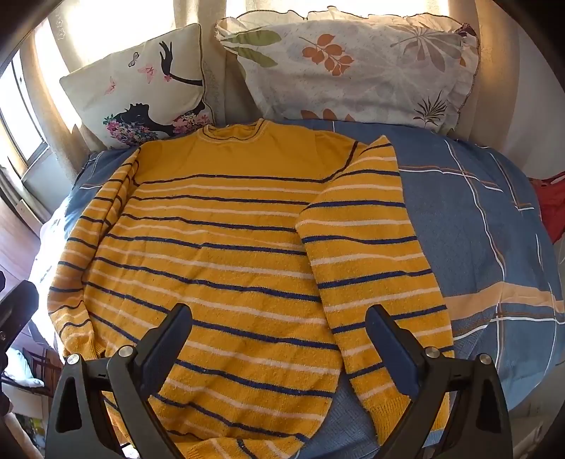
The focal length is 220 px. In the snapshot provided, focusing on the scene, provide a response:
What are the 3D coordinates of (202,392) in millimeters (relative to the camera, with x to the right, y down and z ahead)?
(-66, 129, 146)

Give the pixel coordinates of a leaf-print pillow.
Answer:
(349, 60)

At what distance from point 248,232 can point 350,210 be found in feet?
0.37

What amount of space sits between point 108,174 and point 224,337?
48.4cm

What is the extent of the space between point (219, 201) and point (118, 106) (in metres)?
0.35

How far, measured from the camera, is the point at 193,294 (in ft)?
0.65

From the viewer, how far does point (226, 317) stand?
185mm

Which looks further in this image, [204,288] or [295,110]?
[295,110]

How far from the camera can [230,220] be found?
250mm

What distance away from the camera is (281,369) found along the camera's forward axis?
6.16 inches

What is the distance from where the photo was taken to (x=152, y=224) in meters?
0.26

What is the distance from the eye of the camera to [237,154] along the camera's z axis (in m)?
0.32

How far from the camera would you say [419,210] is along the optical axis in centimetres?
23.0

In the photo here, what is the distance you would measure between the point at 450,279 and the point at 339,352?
0.14 meters

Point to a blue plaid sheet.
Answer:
(476, 219)

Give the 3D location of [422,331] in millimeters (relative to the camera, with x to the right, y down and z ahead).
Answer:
(133, 82, 156)

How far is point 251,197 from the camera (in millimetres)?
268

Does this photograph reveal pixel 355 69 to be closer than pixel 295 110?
Yes

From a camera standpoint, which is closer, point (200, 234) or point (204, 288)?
point (204, 288)
